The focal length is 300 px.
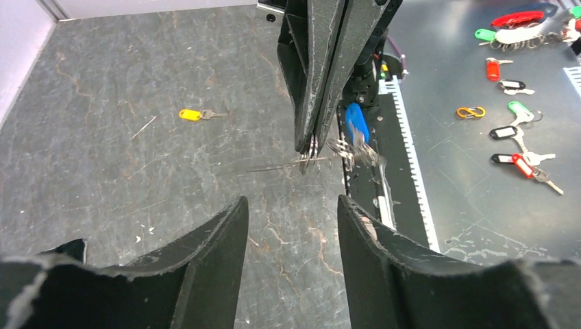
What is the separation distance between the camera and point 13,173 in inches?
22.16

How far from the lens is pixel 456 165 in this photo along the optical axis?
51.3cm

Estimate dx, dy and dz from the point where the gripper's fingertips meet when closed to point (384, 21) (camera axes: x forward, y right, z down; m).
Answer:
(0.020, 0.053, -0.101)

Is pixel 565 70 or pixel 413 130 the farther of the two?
pixel 565 70

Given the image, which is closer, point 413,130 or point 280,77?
point 413,130

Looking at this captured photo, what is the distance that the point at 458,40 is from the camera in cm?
65.6

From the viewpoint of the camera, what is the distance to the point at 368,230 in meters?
0.098

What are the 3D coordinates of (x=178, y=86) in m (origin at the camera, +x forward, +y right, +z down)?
(0.642, -0.254, -0.171)

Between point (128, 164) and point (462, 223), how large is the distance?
59.4cm

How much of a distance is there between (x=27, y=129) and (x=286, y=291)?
0.631m

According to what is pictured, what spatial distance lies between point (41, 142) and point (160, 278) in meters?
0.731

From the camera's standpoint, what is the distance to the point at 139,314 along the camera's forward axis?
0.050 m

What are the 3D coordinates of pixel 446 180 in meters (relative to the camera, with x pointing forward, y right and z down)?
(0.501, 0.257, 0.026)

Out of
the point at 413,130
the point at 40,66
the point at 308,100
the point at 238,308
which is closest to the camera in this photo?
the point at 308,100

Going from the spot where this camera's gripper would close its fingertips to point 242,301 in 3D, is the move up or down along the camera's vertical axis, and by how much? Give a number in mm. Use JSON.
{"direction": "down", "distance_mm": 181}

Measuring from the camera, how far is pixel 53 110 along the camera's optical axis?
63.3 centimetres

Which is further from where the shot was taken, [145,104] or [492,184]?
[145,104]

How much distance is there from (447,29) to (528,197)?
41.2 centimetres

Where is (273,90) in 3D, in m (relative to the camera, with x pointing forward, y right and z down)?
(0.620, -0.046, -0.158)

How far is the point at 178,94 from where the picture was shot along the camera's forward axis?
63.2 centimetres

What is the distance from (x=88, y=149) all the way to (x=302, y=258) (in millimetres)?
468

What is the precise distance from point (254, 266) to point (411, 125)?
0.379 metres

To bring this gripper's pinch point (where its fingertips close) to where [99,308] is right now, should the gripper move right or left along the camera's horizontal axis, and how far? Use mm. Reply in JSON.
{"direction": "left", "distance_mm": 25}

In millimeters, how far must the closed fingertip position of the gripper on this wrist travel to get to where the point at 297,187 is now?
366

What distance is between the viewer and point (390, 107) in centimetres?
57.8

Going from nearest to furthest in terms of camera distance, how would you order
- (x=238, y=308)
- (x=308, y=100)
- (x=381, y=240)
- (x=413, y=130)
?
1. (x=381, y=240)
2. (x=308, y=100)
3. (x=238, y=308)
4. (x=413, y=130)

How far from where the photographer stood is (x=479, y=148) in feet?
1.725
